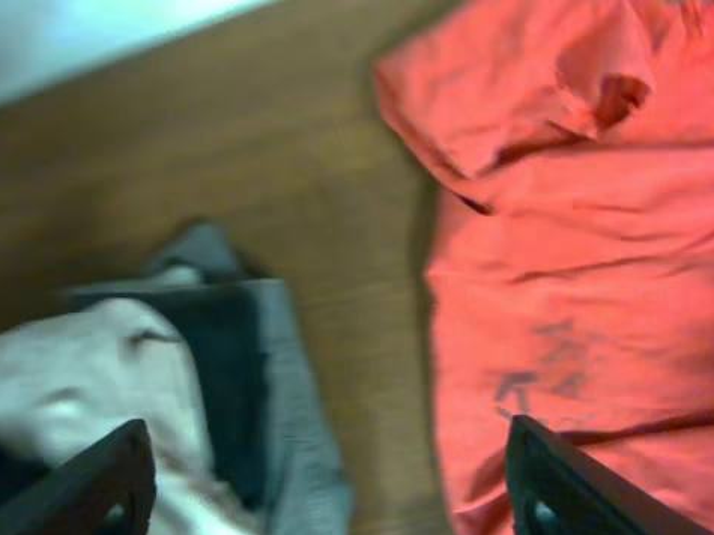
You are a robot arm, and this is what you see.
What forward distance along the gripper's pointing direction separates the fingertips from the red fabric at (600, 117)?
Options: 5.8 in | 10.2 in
10.2 in

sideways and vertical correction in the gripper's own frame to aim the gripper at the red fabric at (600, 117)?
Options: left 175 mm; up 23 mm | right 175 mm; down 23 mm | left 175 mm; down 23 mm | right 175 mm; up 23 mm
right 175 mm; up 23 mm

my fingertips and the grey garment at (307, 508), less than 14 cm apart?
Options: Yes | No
No

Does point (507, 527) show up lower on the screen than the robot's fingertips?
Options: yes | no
yes

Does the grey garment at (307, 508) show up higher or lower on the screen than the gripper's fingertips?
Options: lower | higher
lower

